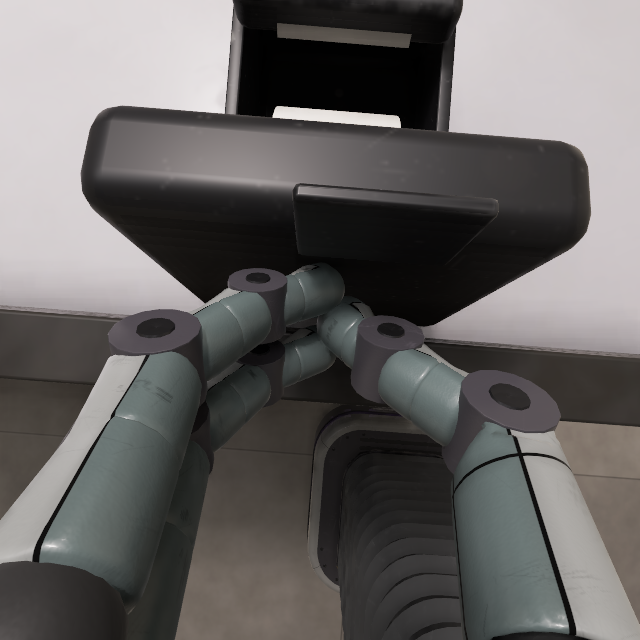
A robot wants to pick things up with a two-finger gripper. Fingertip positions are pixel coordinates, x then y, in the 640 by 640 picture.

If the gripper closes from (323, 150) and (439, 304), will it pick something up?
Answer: Yes

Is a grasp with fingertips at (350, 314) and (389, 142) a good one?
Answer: Yes

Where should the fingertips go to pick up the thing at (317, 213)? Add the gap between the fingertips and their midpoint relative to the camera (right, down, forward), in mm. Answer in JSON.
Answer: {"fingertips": [[381, 279], [385, 170]], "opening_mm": 28, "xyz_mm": [15, -23, 92]}

